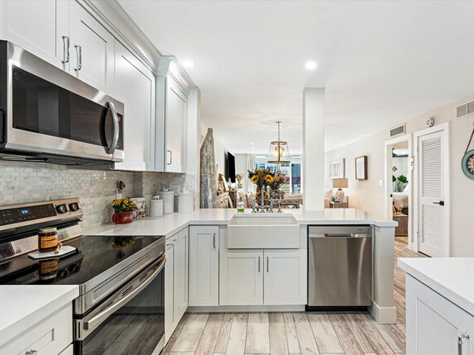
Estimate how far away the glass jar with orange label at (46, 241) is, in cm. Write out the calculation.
Endpoints: (47, 227), (47, 252)
Actual span ≈ 12.3 cm
Apparent span = 252 − 227 = 25 px
Focal length ≈ 270 px
Depth = focal length × actual span ÷ apparent span = 270 × 12.3 ÷ 25 = 132.8 cm
